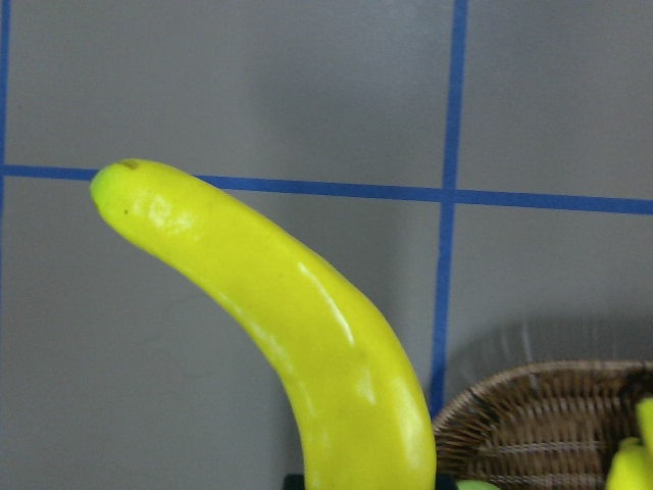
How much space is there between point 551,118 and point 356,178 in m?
0.144

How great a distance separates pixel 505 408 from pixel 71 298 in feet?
1.219

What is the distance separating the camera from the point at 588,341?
13.02 inches

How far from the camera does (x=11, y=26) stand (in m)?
0.428

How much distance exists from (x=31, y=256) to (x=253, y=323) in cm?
39.2

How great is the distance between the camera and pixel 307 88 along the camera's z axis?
370mm

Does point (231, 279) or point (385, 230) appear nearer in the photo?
point (231, 279)

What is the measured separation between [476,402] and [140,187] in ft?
0.871

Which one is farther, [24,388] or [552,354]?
[24,388]

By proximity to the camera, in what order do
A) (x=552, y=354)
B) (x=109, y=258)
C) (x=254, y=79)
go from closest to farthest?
(x=552, y=354), (x=254, y=79), (x=109, y=258)

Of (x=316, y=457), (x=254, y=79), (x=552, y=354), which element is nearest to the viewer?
(x=316, y=457)

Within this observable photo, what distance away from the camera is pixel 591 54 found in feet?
1.068

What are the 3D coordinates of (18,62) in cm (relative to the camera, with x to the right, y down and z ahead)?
(-28.1, -16.5, 42.7)

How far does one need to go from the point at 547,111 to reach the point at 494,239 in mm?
97

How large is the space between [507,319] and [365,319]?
0.830 feet

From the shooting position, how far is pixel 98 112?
0.411 meters

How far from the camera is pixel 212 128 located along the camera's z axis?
388 millimetres

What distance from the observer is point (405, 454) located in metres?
0.115

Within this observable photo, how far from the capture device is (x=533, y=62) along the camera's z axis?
1.095ft

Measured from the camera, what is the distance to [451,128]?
1.140ft

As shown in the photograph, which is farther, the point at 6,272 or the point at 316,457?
the point at 6,272

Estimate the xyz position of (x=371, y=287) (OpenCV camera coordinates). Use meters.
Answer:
(0.035, 0.034, 0.363)

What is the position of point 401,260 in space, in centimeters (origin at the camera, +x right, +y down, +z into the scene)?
(5.7, 1.3, 35.8)
